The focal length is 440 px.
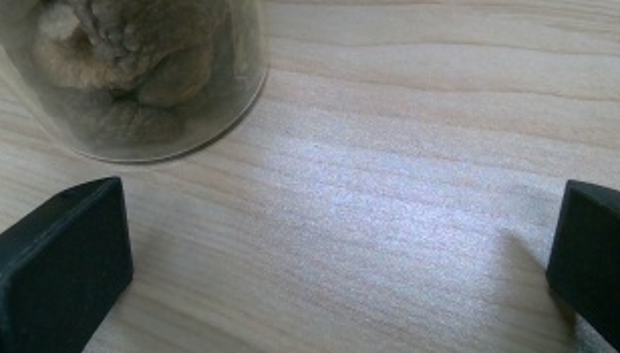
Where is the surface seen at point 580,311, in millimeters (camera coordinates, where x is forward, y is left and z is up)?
(78, -48, -24)

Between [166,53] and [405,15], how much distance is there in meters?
0.078

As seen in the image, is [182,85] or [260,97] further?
[260,97]

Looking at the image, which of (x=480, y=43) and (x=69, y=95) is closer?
(x=69, y=95)

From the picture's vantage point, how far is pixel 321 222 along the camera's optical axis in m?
0.102

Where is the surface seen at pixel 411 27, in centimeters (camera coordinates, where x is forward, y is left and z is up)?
(12.9, -3.0, 4.4)

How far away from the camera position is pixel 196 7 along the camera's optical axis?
79 millimetres

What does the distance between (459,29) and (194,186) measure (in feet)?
0.292

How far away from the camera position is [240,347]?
90 millimetres

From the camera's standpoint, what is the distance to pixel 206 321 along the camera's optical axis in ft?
0.301

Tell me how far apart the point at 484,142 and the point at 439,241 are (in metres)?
0.030

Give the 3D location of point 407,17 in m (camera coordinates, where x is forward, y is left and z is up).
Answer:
(0.131, -0.029, 0.048)

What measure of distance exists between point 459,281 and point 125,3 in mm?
86

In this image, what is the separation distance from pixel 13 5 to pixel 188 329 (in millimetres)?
68

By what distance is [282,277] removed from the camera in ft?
0.315

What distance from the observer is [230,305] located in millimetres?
93

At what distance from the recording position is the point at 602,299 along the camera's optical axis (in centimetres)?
7.4

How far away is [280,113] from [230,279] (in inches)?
1.74

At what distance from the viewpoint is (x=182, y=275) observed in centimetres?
9.6

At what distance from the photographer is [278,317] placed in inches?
3.64

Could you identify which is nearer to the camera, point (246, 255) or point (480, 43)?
point (246, 255)
